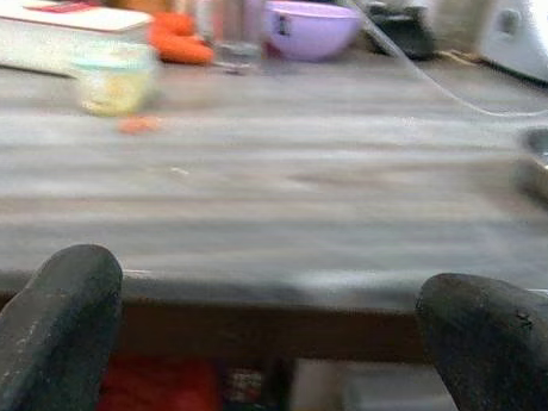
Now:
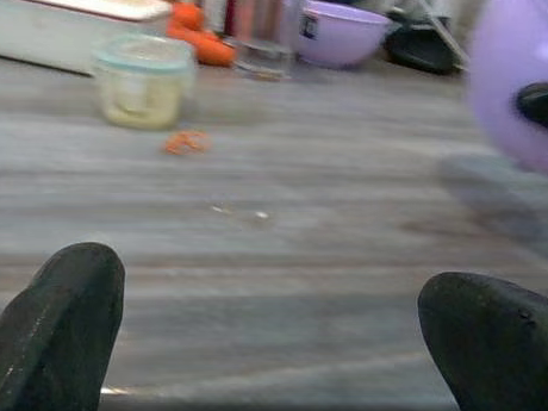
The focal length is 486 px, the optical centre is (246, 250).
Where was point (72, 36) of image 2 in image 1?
[66, 47]
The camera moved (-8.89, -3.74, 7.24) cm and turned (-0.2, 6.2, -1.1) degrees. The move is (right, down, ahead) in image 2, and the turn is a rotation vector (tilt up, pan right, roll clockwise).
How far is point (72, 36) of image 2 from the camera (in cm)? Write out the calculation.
Match in image 1: (66, 47)
Lens distortion: small
Corrected for the turn = (66, 47) rotated by (0.2, -6.2, 1.1) degrees = (7, 31)
Shift in x = 7 − 72 = -65 px
Pixels from centre = 7 − 246 = -239 px
Depth = (focal length × move right − pixels from centre × move ahead) ÷ shift = (486 × (-8.89) − (-239) × 7.24) ÷ (-65) = (-4320.54 − (-1730.36)) ÷ (-65) = -2590.18 ÷ (-65) = 39.8 cm
